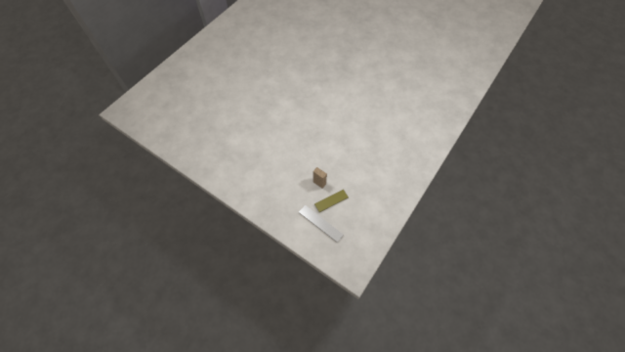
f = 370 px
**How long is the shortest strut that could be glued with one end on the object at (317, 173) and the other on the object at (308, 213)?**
8 centimeters

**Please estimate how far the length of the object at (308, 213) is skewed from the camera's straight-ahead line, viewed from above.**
51 degrees

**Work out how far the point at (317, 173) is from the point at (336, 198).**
10 centimeters

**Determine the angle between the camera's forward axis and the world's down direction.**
28 degrees

